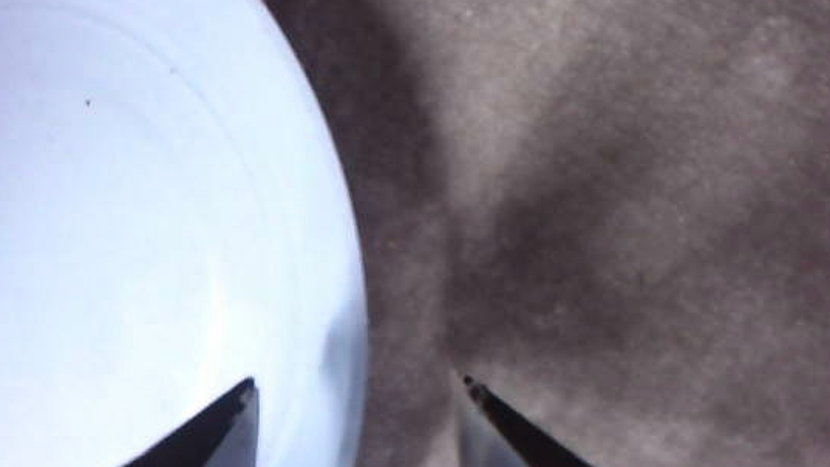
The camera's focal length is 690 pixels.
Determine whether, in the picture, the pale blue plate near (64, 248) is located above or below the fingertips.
Above.
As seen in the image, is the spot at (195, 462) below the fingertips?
Yes.
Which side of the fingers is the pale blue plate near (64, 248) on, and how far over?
0.075 metres to the left.
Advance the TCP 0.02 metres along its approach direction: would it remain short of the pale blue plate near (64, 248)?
Yes.
